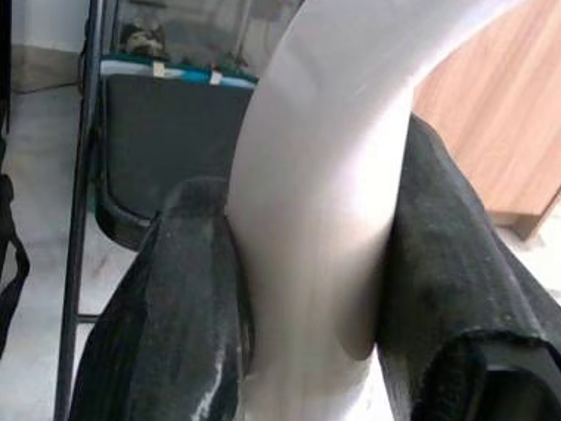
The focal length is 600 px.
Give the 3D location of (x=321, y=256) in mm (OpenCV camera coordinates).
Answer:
(5, 5, 70)

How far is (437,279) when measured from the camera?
0.063 metres

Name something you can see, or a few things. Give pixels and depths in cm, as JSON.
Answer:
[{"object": "curved white dustpan handle", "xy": [372, 15], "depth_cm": 6.1}]

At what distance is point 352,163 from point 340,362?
0.031 meters

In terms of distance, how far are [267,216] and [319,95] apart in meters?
0.016

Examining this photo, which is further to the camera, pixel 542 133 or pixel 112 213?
pixel 542 133

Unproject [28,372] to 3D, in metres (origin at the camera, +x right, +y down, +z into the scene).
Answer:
(-0.367, 0.237, 0.848)

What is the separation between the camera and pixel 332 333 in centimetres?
7.8

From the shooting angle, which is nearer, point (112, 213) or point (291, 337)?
point (291, 337)

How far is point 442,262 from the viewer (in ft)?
0.214

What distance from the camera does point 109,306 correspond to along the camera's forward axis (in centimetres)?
6.4

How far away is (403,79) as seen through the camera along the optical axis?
6.2 cm

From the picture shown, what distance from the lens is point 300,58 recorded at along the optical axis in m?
0.066

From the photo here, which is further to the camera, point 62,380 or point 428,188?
point 62,380

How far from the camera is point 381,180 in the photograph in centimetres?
6.7

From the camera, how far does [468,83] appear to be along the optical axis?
3.840 feet

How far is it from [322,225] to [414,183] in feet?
0.053

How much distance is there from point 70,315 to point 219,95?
366mm
